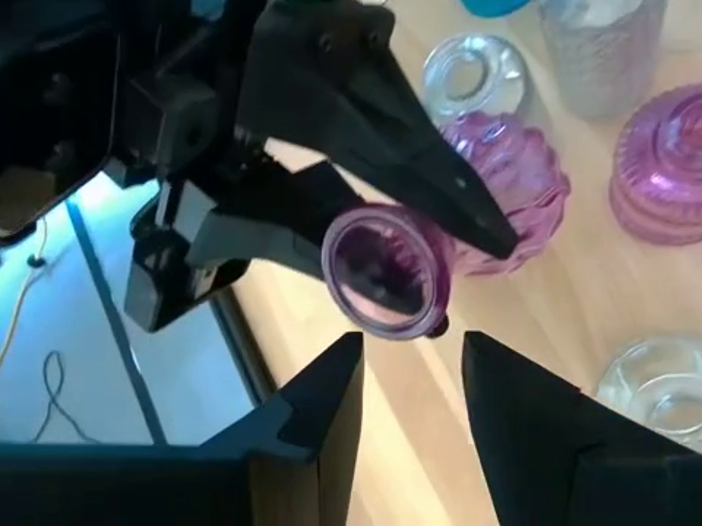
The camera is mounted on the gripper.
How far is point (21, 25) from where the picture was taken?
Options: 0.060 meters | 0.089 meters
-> 0.089 meters
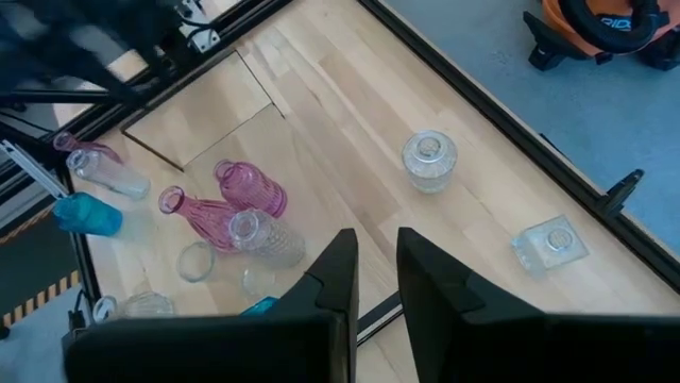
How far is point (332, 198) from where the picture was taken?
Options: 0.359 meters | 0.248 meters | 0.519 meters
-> 0.519 meters
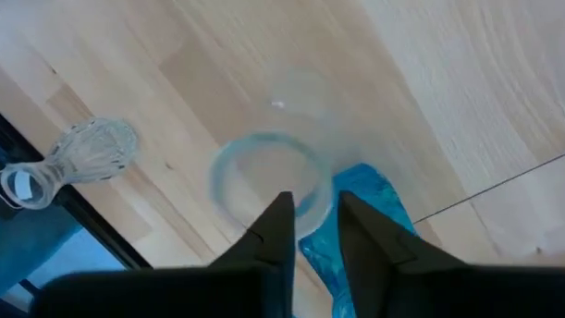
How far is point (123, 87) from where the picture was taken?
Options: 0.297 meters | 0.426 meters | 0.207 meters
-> 0.297 meters
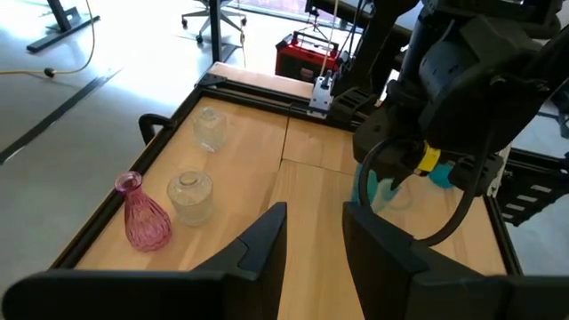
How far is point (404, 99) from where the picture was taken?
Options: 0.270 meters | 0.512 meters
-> 0.270 meters
